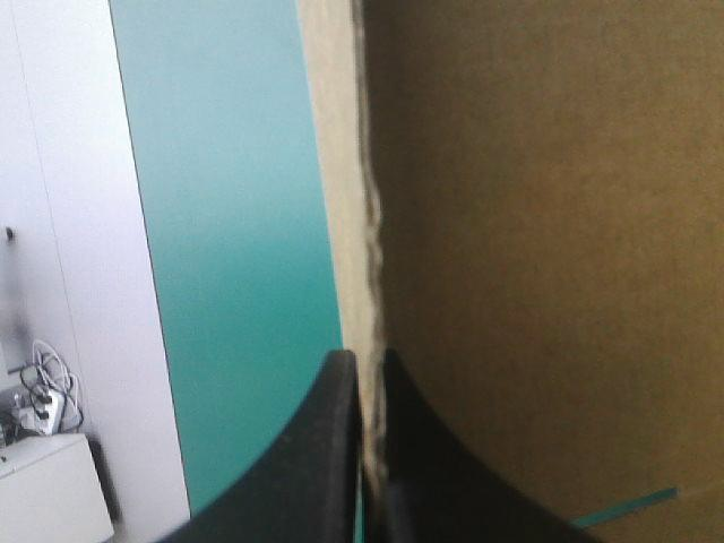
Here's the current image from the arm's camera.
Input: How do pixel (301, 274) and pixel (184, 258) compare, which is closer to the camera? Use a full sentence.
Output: Between pixel (301, 274) and pixel (184, 258), the one that comes first in depth is pixel (301, 274).
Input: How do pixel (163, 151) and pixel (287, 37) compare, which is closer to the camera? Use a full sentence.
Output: Between pixel (163, 151) and pixel (287, 37), the one that comes first in depth is pixel (287, 37).
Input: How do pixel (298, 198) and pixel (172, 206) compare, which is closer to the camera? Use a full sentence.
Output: Between pixel (298, 198) and pixel (172, 206), the one that comes first in depth is pixel (298, 198).
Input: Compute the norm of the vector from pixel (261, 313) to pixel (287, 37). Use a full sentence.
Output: Pixel (261, 313) and pixel (287, 37) are 17.9 centimetres apart.
